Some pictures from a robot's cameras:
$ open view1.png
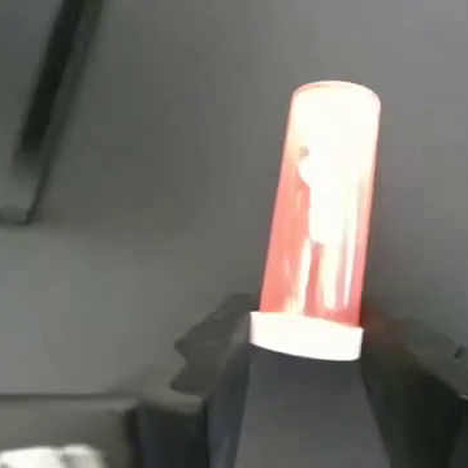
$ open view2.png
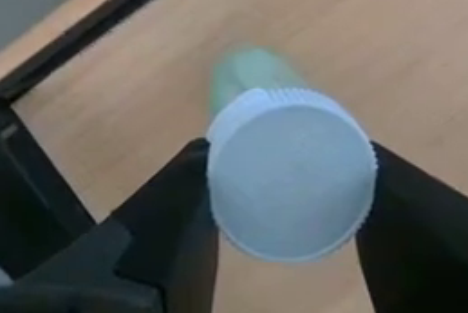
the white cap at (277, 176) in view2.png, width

It measures about 25 millimetres.

